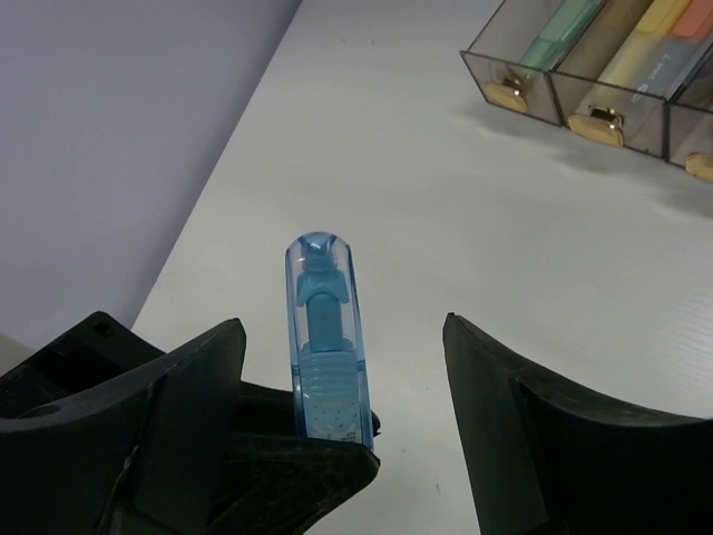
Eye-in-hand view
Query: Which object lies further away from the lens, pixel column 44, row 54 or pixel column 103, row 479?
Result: Pixel column 44, row 54.
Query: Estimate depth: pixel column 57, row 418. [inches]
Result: 2.7 inches.
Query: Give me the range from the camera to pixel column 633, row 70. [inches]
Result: 12.4 inches.
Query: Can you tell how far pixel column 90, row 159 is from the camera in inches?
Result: 20.5 inches.
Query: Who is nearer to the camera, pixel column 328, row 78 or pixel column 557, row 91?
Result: Pixel column 557, row 91.
